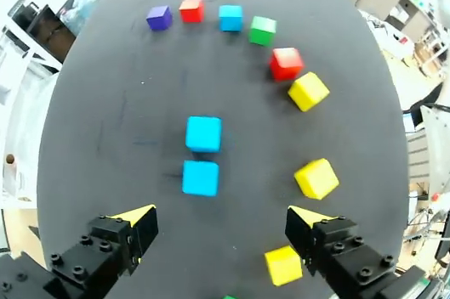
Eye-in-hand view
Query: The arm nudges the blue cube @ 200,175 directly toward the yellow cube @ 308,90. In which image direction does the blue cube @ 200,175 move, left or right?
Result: right
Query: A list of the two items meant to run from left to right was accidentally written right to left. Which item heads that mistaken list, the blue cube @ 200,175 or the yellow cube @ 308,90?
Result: the yellow cube
